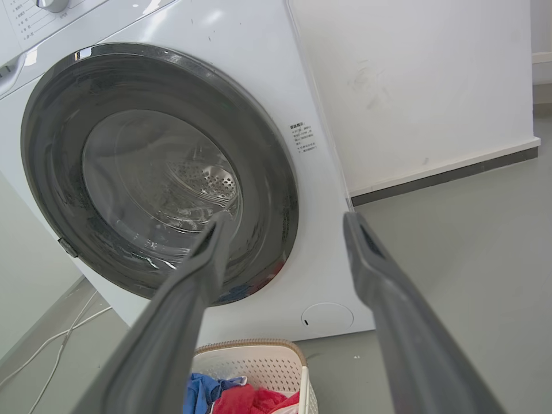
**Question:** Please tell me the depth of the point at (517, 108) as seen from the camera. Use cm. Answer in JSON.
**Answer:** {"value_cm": 90.1}

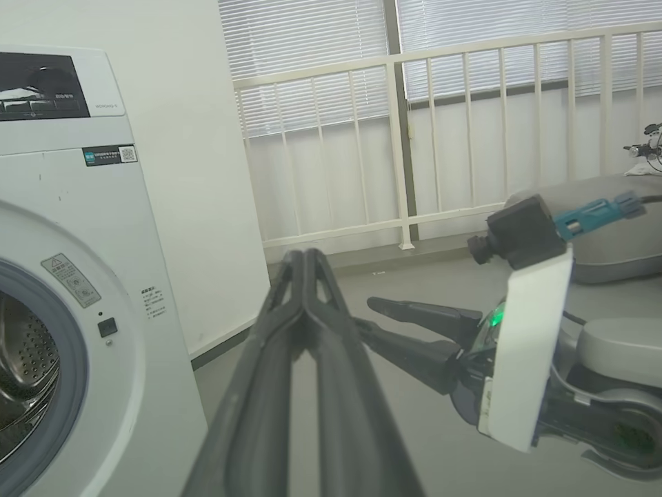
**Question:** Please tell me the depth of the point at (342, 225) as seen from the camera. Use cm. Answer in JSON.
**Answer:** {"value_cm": 182.8}

